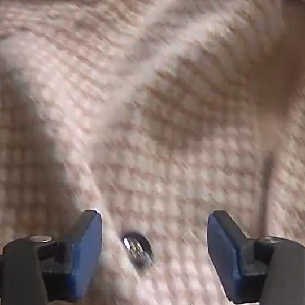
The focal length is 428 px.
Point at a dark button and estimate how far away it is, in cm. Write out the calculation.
Location: (137, 249)
Opposite edges: (129, 231), (148, 267)
Size in pixels = √((148 - 129)² + (267 - 231)²) = 41 px
Real size ≈ 2.6 cm
Distance from the camera = focal length × real size / size in pixels = 428 × 2.6 / 41 = 27.1 cm
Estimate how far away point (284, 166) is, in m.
0.29
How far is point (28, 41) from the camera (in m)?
0.31
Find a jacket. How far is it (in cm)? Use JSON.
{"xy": [173, 88], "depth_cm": 30.0}
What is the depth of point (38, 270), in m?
0.09
